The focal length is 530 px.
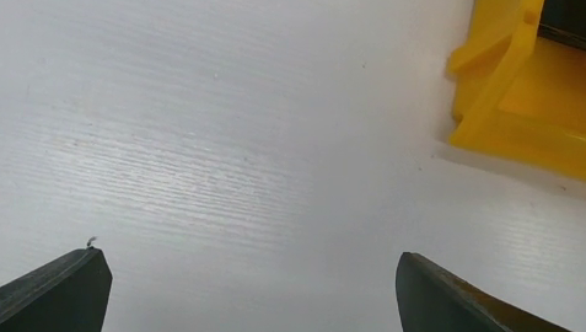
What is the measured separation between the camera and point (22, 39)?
0.945 ft

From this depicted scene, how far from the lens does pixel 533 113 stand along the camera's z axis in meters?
0.350

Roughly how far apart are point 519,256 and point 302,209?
142mm

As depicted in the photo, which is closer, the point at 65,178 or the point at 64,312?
the point at 64,312

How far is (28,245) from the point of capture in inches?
10.74

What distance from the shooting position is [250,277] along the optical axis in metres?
0.297

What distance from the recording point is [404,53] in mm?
339

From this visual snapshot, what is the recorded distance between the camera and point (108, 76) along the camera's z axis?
0.296 metres

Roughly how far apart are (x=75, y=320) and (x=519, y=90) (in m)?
0.311

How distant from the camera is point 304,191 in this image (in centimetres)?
31.1

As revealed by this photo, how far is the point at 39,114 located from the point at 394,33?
214mm

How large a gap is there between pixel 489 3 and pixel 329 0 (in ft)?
0.312

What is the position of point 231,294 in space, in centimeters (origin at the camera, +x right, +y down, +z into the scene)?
(-3.4, 7.2, 29.3)

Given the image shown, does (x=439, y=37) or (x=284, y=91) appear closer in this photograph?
(x=284, y=91)

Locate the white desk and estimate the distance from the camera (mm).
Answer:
(107, 84), 295 mm

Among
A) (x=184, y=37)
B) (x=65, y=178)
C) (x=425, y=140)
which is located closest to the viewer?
(x=65, y=178)

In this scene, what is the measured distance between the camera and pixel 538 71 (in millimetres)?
355

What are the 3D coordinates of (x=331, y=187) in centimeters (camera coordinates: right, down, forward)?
(2.2, 1.3, 31.5)
